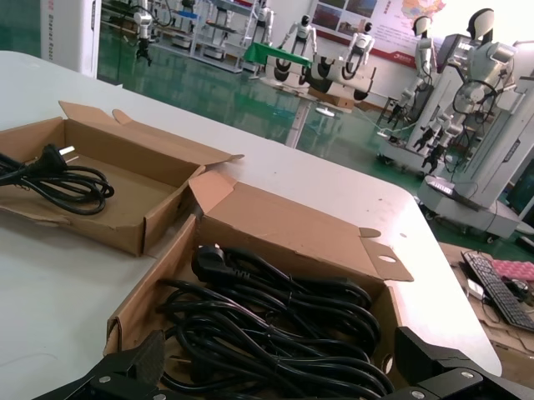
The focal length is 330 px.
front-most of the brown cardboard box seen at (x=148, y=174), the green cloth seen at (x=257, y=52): brown cardboard box
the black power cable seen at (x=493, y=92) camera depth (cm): 181
